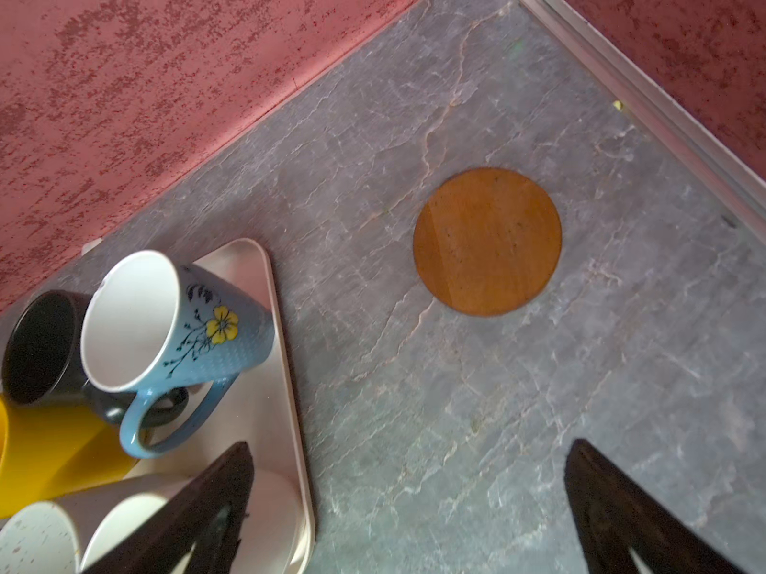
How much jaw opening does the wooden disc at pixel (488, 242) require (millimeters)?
roughly 110 mm
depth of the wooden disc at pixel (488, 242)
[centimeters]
roughly 24.3 cm
